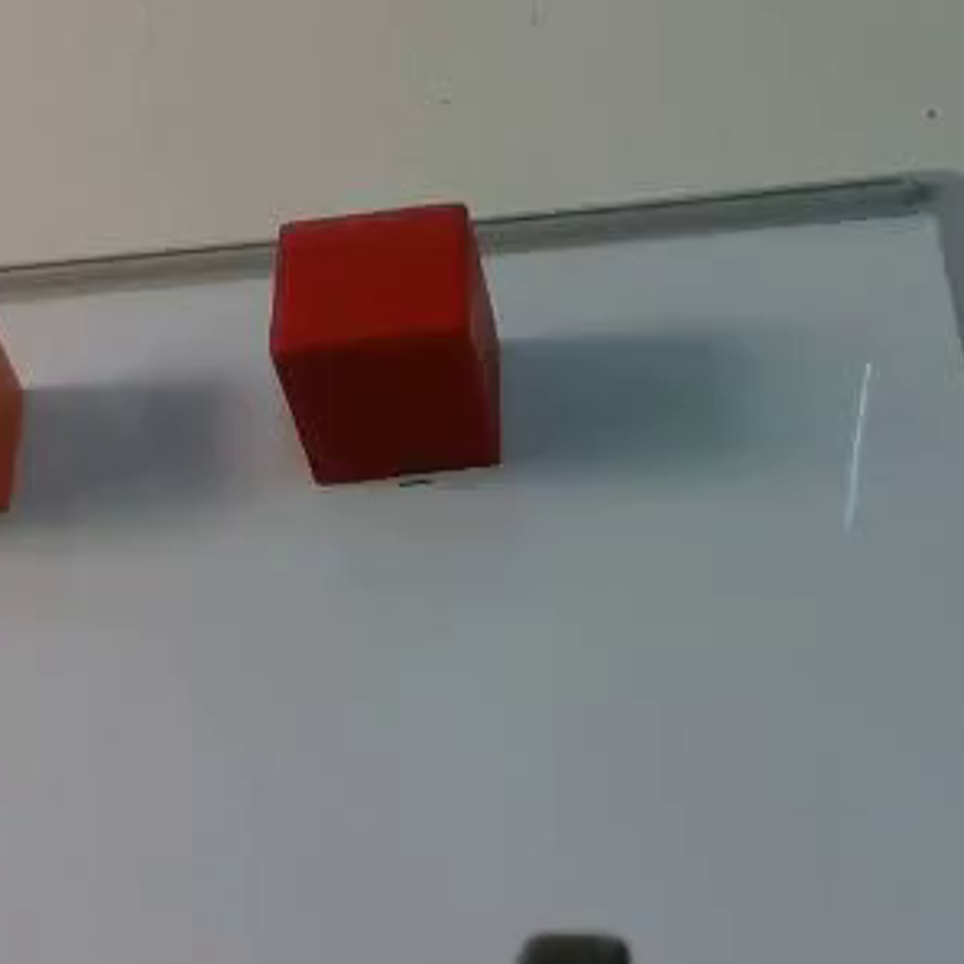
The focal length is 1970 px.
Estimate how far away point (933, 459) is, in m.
0.505
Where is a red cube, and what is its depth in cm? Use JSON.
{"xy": [381, 316], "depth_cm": 48.1}
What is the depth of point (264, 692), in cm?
47.7
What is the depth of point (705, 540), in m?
0.494
